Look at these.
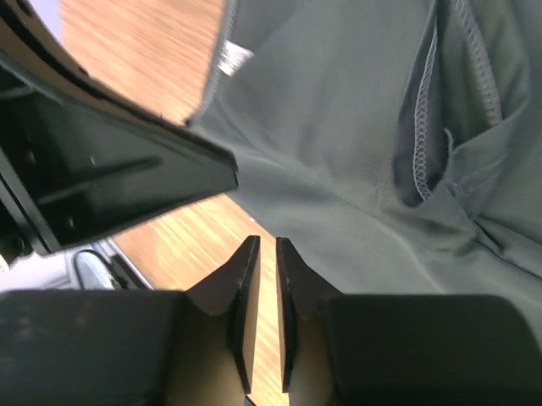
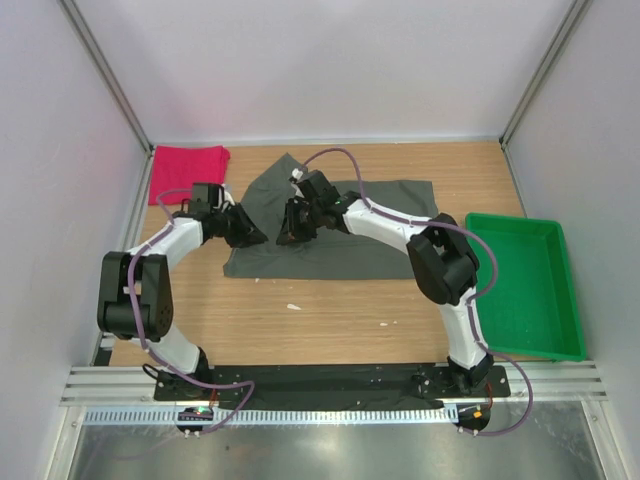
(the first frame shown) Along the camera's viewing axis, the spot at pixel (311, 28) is 18 cm out.
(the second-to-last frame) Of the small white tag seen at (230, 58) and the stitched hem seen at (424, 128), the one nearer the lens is the stitched hem.
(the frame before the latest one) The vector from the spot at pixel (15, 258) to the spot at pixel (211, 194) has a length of 8 cm.
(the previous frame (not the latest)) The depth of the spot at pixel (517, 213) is 15 cm.
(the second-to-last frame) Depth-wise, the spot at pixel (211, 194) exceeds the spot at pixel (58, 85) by 3 cm.
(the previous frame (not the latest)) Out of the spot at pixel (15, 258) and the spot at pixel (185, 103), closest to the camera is the spot at pixel (15, 258).
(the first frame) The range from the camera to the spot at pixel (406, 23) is 15 cm.
